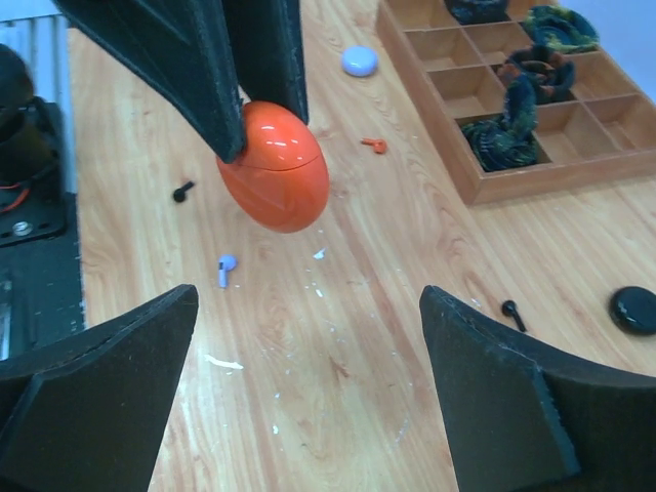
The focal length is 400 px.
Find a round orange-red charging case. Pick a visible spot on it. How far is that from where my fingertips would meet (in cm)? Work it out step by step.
Where the fingertips would meet: at (307, 295), depth ≈ 14.9 cm
Round orange-red charging case: at (277, 179), depth ≈ 12.9 cm
Forward = object depth − fingertip depth = 12.9 − 14.9 = -2.0 cm
Right of the fingertips ≈ -0.9 cm
Down from the fingertips ≈ -4.0 cm
Total distance = √(forward² + right² + down²) = √((-2.0)² + (-0.9)² + (-4.0)²) = 4.6 cm
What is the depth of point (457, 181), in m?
0.450
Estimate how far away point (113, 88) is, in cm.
52.0
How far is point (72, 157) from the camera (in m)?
0.457
